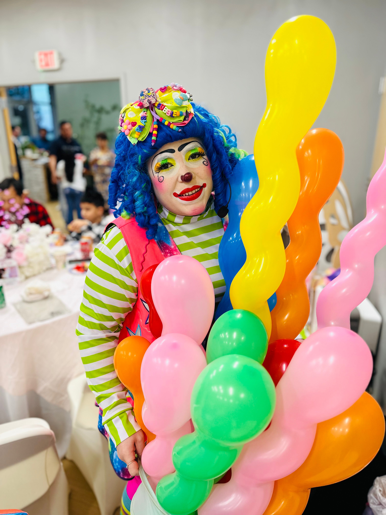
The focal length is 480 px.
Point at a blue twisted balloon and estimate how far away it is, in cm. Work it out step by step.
Pixel: (232, 234)
Opposite edges: (229, 309), (246, 156)
Size in pixels = √((246 - 229)² + (309 - 156)²) = 154 px
Real size ≈ 32.8 cm
Distance = focal length · real size / size in pixels = 480 · 32.8 / 154 = 102.2 cm
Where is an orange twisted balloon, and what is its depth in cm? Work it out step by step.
Pixel: (307, 227)
Opposite edges: (283, 337), (327, 129)
Size in pixels = √((327 - 283)² + (337 - 129)²) = 213 px
Real size ≈ 44.6 cm
Distance = focal length · real size / size in pixels = 480 · 44.6 / 213 = 100.5 cm
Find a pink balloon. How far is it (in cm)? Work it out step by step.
Pixel: (168, 397)
Opposite edges: (154, 272), (154, 487)
Size in pixels = 487 - 272 = 215 px
Real size ≈ 37.5 cm
Distance = focal length · real size / size in pixels = 480 · 37.5 / 215 = 83.7 cm
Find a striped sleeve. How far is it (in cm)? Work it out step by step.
Pixel: (107, 328)
Opposite edges: (107, 231), (116, 444)
Size in pixels = √((116 - 107)² + (444 - 231)²) = 213 px
Real size ≈ 49.0 cm
Distance = focal length · real size / size in pixels = 480 · 49.0 / 213 = 110.4 cm
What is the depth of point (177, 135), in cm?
105.4
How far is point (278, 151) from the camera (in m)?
0.84
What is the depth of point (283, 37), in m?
0.79
